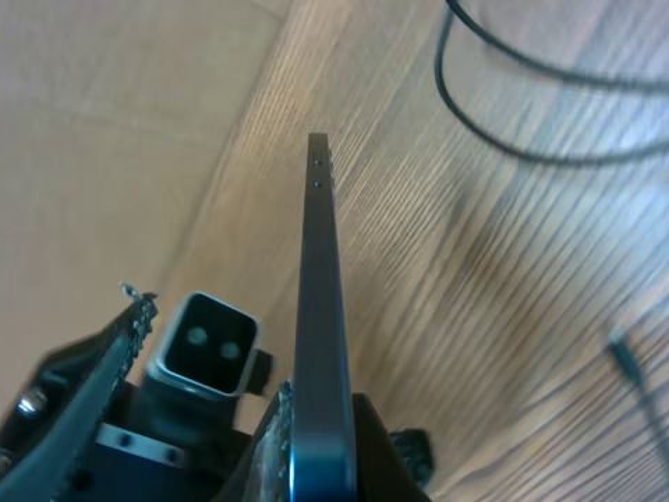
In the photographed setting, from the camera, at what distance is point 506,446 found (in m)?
0.292

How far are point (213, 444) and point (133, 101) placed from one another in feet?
1.078

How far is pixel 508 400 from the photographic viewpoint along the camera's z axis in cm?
29.2

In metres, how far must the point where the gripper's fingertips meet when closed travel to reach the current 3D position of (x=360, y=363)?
0.279

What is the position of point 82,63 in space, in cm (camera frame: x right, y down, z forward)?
(-20.0, -14.9, 35.7)

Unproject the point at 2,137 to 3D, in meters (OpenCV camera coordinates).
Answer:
(-0.263, -0.090, 0.356)

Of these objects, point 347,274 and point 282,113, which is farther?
point 282,113

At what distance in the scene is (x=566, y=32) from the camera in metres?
0.274

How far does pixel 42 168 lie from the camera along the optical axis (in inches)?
15.37

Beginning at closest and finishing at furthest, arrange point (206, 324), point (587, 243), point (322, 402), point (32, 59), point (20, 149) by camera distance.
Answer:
point (322, 402) → point (206, 324) → point (587, 243) → point (32, 59) → point (20, 149)

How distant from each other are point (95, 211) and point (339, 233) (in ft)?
0.823

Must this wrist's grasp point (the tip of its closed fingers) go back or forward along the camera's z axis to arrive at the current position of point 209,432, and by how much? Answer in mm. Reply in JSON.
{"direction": "forward", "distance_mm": 94}

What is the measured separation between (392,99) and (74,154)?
28.1 cm

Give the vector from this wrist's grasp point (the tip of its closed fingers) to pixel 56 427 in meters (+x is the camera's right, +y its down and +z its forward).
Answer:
(-0.073, 0.012, 0.023)

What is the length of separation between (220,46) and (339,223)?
0.201m

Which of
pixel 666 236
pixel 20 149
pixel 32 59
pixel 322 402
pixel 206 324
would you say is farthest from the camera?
pixel 20 149

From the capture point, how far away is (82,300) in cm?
50.9

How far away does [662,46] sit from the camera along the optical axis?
0.795 ft

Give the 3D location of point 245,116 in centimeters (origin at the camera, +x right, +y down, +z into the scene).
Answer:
(-9.1, -13.9, 46.7)

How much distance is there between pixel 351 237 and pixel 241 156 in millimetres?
170

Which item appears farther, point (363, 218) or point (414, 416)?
point (363, 218)

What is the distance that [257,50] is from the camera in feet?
1.445

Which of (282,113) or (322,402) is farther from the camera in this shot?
(282,113)

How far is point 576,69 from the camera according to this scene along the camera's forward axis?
0.885ft

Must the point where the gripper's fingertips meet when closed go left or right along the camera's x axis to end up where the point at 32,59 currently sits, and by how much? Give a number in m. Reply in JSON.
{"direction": "left", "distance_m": 0.226}

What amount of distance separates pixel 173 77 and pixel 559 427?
411mm

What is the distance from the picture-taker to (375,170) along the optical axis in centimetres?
36.2
